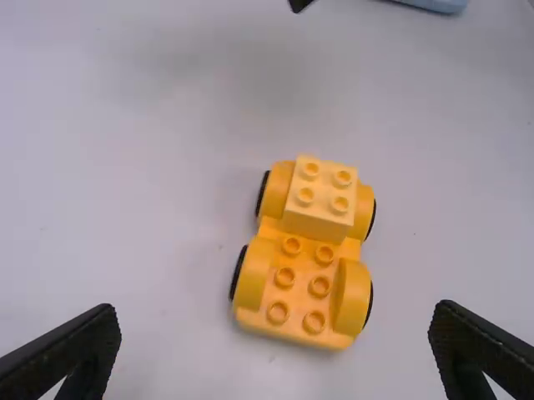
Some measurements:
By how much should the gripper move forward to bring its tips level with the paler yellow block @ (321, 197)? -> Approximately 6.8 centimeters.
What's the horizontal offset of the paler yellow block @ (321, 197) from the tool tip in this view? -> 2.2 centimeters right.
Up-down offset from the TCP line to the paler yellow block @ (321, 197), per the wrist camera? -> 0.8 centimeters up.
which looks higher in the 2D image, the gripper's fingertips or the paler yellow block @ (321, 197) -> The paler yellow block @ (321, 197).
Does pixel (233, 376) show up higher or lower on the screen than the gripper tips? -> Lower.
